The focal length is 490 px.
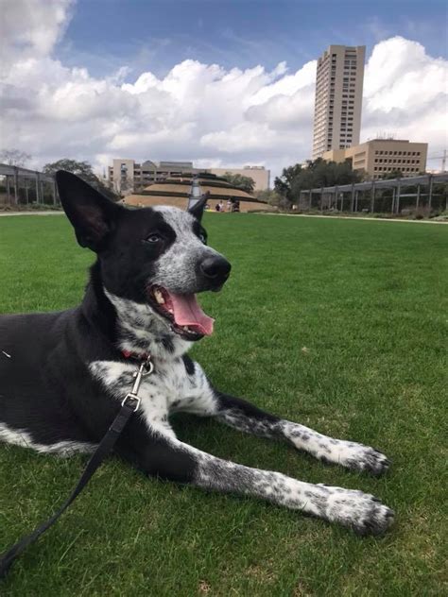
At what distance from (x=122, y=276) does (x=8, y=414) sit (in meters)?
1.38

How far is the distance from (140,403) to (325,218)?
51.2 m

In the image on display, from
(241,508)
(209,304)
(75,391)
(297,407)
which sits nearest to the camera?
(241,508)

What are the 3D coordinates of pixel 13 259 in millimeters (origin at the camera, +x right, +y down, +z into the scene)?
(-5587, -1042, 12930)

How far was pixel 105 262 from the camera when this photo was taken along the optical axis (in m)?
3.28

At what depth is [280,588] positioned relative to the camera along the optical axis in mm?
2160

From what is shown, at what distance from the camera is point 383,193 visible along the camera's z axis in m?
73.7

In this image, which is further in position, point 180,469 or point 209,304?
point 209,304

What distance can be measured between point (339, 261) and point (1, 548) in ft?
39.2

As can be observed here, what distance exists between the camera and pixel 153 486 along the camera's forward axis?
2900 millimetres

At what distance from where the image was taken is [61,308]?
24.2ft

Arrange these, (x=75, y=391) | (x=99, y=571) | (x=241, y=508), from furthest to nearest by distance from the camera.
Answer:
(x=75, y=391) > (x=241, y=508) > (x=99, y=571)

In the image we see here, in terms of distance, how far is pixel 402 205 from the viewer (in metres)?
67.6

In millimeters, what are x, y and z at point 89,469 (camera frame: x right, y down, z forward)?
(-679, 865, 2455)

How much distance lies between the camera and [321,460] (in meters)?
3.25

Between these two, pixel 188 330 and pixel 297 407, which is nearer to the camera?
pixel 188 330

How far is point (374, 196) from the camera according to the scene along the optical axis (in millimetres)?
72688

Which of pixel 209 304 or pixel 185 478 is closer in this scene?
pixel 185 478

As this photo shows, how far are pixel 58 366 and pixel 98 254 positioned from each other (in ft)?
2.84

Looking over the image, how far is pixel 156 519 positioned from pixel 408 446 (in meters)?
1.84

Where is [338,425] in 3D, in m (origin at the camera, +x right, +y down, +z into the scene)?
(0.89, 0.99, 3.79)

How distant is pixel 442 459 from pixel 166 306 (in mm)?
2092

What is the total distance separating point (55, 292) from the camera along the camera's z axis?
27.8ft
